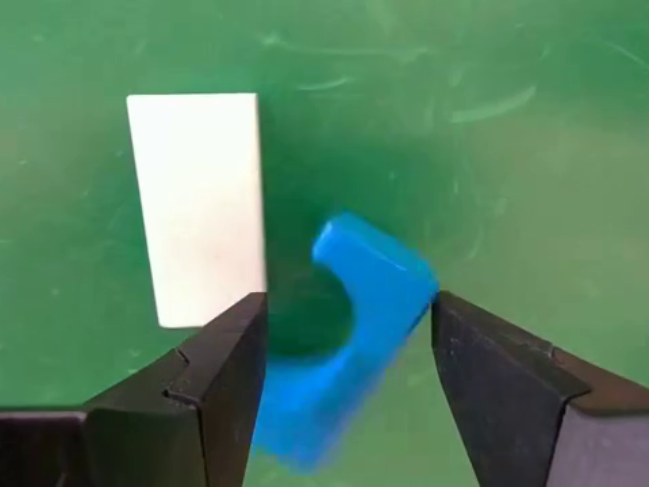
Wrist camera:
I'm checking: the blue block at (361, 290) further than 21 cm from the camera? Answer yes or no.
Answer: No.
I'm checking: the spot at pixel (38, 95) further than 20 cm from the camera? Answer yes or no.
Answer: No.
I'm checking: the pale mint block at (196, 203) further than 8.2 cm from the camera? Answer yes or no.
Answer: Yes.
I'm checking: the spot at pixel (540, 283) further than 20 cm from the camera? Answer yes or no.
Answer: No.
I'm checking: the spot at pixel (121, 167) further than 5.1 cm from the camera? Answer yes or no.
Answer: Yes.
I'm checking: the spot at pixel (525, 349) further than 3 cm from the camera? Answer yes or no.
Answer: Yes.
